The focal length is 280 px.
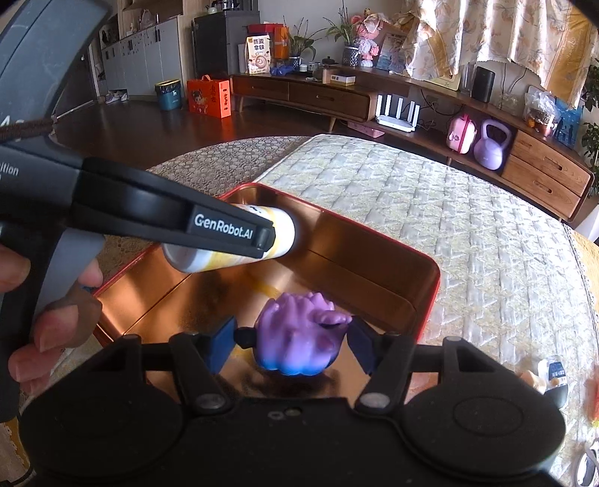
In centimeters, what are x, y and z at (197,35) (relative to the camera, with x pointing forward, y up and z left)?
(172.1, 187.7, 82.2)

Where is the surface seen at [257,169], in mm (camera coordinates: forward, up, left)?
(395, 126, 54)

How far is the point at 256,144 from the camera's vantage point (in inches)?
18.19

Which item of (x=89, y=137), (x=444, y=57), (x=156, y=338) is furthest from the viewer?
(x=89, y=137)

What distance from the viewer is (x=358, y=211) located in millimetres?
322

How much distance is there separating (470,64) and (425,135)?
1.817 ft

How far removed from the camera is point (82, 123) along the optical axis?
2.470 metres

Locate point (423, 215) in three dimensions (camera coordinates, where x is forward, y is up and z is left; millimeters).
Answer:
(319, 50, -160)

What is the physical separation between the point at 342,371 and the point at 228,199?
0.545 feet

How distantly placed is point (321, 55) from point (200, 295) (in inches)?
81.28

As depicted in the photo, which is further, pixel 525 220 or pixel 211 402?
pixel 525 220

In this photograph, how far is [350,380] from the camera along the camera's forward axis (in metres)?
0.180

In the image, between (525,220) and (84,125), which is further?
(84,125)

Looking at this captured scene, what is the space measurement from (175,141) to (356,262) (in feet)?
6.141

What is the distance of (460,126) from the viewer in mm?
1159

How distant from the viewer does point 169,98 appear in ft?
7.128

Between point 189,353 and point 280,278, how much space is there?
168 millimetres

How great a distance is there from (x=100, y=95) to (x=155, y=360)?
5.336 meters

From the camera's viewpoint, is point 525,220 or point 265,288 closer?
point 265,288

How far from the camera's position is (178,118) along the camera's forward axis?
2.029 meters

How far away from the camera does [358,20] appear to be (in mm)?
1272

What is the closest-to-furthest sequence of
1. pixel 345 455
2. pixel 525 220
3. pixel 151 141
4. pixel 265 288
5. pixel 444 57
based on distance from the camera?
pixel 345 455 < pixel 265 288 < pixel 525 220 < pixel 444 57 < pixel 151 141

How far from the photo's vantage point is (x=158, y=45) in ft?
6.680
